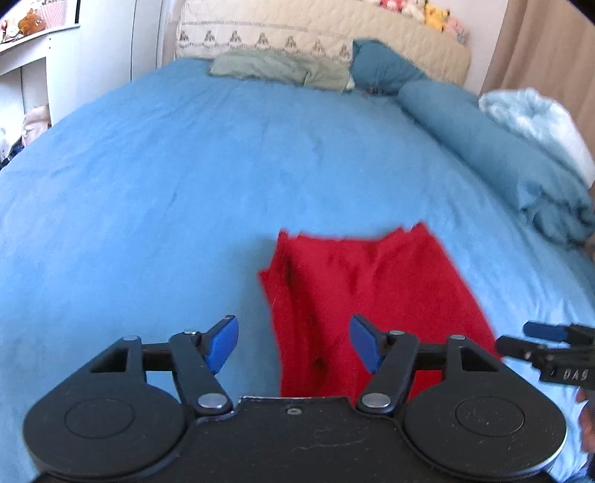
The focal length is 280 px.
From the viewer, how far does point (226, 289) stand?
0.25 meters

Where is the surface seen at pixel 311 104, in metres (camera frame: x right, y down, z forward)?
(0.054, -0.490, 0.788)

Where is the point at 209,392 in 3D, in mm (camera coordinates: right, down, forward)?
(-22, 35, 64)

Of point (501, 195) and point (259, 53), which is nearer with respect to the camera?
point (501, 195)

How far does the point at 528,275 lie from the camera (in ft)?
1.22

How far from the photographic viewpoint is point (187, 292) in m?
0.24

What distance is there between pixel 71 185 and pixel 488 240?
70.7 cm

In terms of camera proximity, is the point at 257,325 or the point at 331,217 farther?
the point at 331,217

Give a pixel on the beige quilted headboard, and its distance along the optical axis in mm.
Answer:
(297, 33), 1154 mm

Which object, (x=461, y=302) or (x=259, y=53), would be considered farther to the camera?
(x=259, y=53)

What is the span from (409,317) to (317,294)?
9.6 cm

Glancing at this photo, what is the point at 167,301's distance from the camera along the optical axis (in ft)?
0.75

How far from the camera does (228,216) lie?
0.33m

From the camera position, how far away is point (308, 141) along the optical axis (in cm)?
54.1

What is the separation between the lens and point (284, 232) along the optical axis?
11.14 inches

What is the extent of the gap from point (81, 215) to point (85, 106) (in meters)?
0.57

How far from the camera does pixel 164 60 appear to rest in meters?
1.28

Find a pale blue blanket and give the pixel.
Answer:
[536, 119]

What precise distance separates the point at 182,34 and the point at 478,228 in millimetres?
1727
